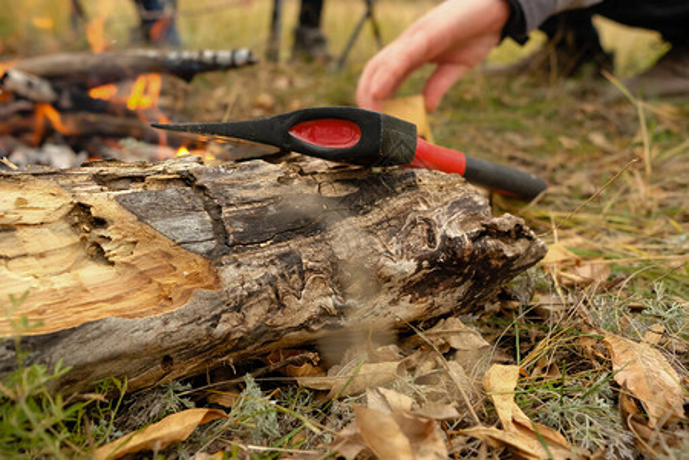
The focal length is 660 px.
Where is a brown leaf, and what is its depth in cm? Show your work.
Pixel: (352, 377)
Opposite edges: (299, 384), (397, 371)
Size in pixels = sqrt((397 - 299)^2 + (384 - 371)^2) = 99 px
Actual size ≈ 6.5 cm
Depth = focal length * actual size / size in pixels = 660 * 6.5 / 99 = 43.3 cm
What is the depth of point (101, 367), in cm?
38.9
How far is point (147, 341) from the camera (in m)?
0.39
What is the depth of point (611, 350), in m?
0.45
